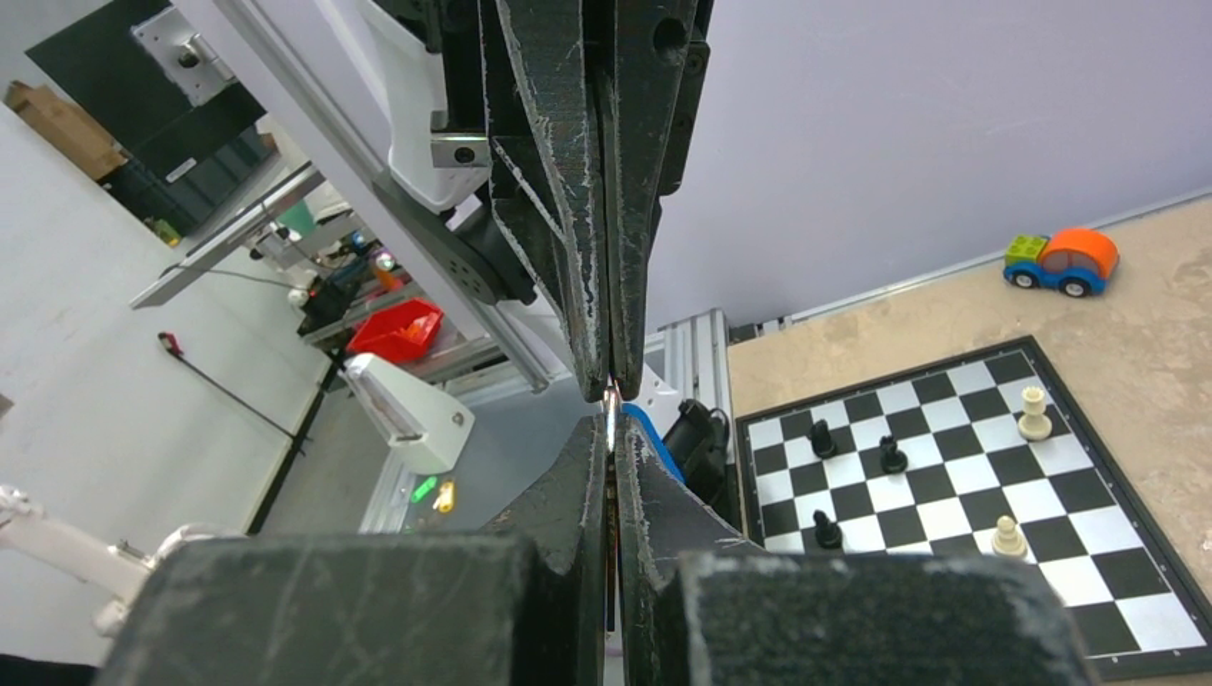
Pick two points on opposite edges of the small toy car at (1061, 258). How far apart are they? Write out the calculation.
True span ≈ 6.2 cm
Endpoints: (1056, 288), (1067, 229)
Apparent span = √((1067 - 1056)² + (288 - 229)²) = 60 px
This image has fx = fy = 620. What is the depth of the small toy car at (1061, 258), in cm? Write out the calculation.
Distance = focal length × true span / apparent span = 620 × 6.2 / 60 = 64.1 cm
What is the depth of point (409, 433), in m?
0.907
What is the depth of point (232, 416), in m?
2.585
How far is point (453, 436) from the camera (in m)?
0.944
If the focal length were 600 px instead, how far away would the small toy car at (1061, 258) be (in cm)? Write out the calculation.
Distance = focal length × true span / apparent span = 600 × 6.2 / 60 = 62.0 cm
